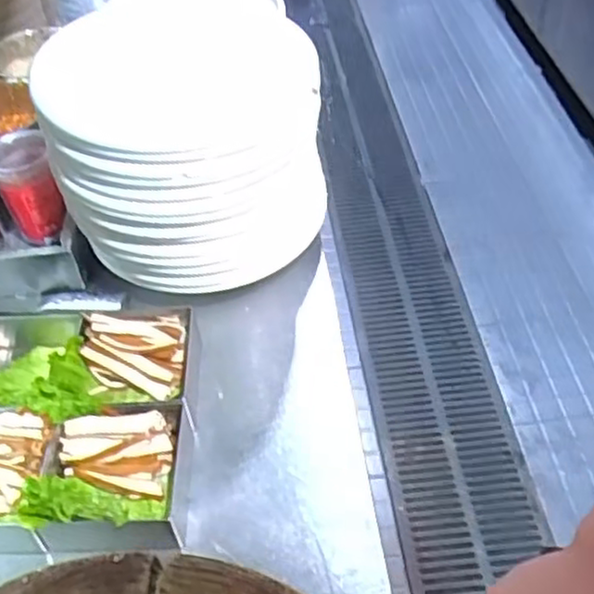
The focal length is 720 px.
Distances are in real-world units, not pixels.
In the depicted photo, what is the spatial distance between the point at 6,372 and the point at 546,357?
1383 mm

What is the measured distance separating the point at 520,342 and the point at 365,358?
1.293 ft

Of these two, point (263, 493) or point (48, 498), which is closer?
point (48, 498)

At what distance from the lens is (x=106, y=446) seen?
67.6 centimetres

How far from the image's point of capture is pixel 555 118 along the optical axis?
2.353 m

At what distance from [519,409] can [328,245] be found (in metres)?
0.749

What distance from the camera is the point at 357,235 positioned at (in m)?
2.109

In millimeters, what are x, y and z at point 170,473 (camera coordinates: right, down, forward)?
(-119, 167, 680)

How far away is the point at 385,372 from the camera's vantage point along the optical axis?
1774mm

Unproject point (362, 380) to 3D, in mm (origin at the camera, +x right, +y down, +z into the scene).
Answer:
(159, 202, 1758)

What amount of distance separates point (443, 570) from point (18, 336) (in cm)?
100.4

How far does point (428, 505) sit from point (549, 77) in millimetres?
1635

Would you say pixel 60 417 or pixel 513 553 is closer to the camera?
pixel 60 417

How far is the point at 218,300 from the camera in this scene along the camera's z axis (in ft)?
2.774

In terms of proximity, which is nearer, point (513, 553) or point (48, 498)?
point (48, 498)

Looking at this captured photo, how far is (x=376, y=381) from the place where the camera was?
69.06 inches

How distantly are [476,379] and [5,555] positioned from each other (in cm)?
132.3

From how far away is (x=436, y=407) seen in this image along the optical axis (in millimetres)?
1716

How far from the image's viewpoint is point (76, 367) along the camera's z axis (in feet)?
2.418

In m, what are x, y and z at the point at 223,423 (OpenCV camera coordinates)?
(-0.076, 0.131, 0.750)

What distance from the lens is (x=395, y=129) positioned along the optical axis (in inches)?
94.63

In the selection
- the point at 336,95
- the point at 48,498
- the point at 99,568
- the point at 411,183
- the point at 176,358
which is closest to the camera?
the point at 99,568

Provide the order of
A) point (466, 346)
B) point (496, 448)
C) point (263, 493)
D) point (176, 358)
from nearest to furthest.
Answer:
point (263, 493) → point (176, 358) → point (496, 448) → point (466, 346)
